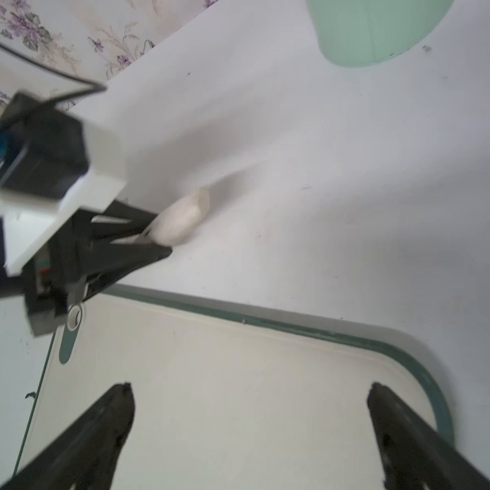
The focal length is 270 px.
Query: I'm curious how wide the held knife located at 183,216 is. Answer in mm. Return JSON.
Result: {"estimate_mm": 29}
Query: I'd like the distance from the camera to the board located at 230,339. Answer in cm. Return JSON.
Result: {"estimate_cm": 21.5}
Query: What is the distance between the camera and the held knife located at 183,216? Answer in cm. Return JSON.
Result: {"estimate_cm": 22.8}
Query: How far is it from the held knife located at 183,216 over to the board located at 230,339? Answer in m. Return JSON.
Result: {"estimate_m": 0.100}
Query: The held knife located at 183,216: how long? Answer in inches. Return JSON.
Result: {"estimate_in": 2.4}
